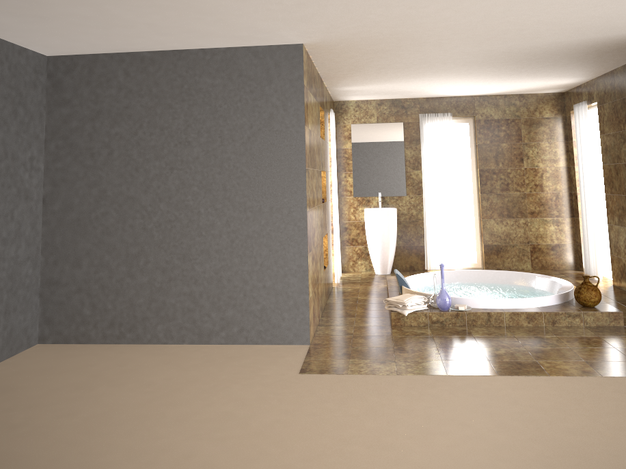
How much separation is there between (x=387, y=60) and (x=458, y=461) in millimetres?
3800

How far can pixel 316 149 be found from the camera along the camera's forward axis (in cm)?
584

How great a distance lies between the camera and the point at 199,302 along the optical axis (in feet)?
16.9

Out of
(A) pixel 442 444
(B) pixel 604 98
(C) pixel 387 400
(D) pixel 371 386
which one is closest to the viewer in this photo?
(A) pixel 442 444

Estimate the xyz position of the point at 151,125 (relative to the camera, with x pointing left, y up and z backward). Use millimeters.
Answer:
(1412, 933, -5073)

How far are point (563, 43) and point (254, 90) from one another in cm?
282

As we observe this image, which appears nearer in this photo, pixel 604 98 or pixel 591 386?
pixel 591 386

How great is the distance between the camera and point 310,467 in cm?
305

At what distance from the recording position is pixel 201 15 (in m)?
3.93

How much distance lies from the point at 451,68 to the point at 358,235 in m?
3.25

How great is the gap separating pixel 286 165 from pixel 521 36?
2.28 m

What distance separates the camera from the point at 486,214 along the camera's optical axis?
8.59 m

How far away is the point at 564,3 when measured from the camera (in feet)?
12.7

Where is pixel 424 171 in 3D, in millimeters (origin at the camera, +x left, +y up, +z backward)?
(-1612, 912, -8583)

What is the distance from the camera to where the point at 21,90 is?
15.7ft

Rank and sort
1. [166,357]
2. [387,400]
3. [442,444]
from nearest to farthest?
1. [442,444]
2. [387,400]
3. [166,357]

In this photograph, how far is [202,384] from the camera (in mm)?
4216

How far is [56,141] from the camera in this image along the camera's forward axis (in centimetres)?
517

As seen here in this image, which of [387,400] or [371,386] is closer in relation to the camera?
[387,400]

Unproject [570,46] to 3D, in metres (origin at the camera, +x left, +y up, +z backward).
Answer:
(-2.39, 1.71, -5.23)

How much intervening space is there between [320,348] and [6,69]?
3352 millimetres

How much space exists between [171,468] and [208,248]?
7.44 ft

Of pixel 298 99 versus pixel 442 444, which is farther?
pixel 298 99
